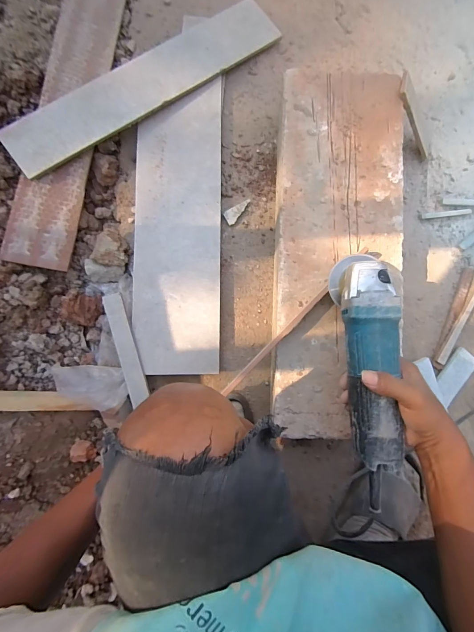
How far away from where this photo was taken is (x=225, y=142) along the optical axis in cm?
57.2

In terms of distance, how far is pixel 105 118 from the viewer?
526 mm

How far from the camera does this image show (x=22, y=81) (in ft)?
1.69

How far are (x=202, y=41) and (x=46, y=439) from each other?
2.542 feet

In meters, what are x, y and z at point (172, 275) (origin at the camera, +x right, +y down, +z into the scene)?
(-0.116, -0.077, 0.552)

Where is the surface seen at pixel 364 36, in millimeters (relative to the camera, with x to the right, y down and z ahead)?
(265, -579, 568)

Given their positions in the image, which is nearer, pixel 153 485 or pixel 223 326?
pixel 153 485

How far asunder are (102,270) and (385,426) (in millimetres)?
517

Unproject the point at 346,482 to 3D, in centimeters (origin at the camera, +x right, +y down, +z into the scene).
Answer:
(20.0, 29.9, 55.6)

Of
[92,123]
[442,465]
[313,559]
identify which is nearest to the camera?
[313,559]

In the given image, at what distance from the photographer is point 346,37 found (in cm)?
56.7

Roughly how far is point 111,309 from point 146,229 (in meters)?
0.16

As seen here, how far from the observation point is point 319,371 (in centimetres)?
46.5

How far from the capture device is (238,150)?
1.875 feet

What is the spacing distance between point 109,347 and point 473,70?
0.91 metres

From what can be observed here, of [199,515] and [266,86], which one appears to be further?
[266,86]

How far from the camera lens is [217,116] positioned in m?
0.55

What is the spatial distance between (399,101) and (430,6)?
0.35 metres

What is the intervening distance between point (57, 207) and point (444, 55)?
0.82m

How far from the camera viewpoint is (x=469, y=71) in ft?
1.84

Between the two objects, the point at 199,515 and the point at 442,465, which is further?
the point at 442,465

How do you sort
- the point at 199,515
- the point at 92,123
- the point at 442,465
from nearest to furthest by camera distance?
the point at 199,515, the point at 442,465, the point at 92,123

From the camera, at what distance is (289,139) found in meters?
0.47
